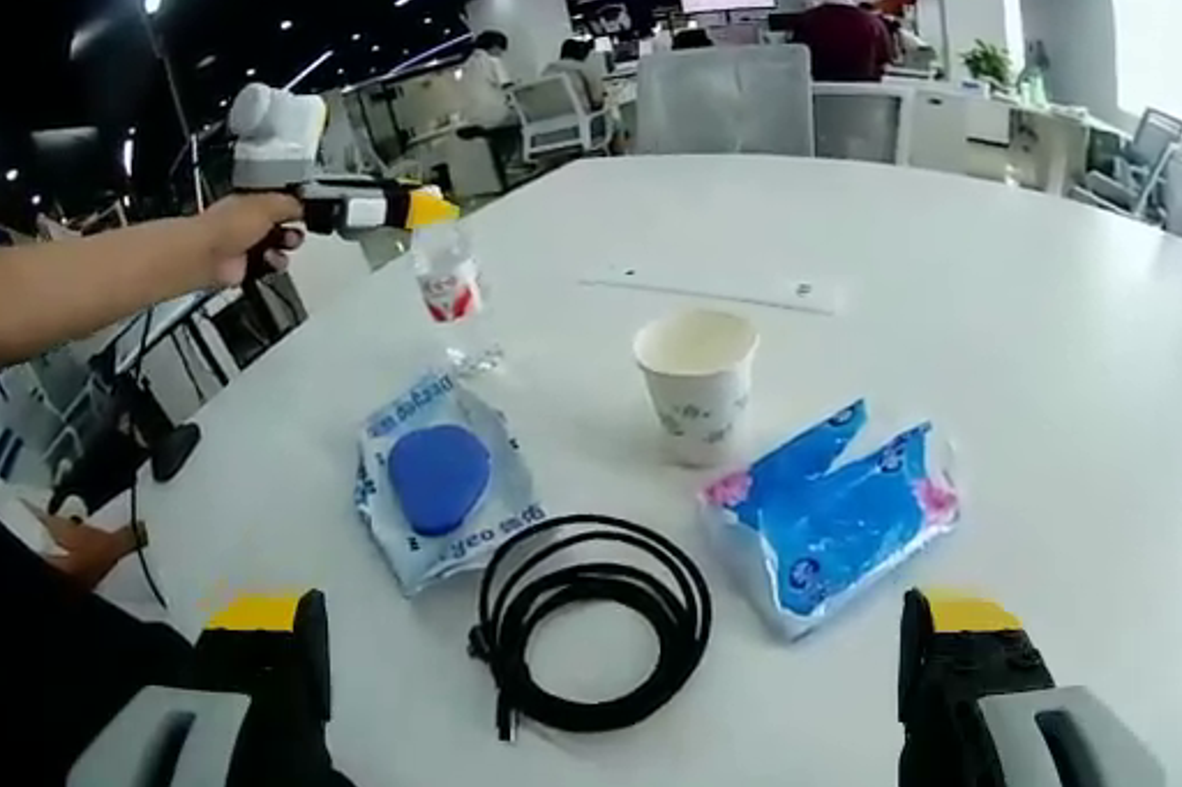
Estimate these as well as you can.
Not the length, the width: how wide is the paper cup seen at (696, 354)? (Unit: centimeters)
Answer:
6.2cm
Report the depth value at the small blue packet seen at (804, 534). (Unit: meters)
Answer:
I'd estimate 0.225m.
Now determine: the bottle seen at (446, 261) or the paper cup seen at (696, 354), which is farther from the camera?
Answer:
It would be the bottle.
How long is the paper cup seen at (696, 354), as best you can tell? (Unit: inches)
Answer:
3.5in end to end.
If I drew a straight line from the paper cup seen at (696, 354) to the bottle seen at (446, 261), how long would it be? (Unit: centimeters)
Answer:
I'd say 23.1cm.
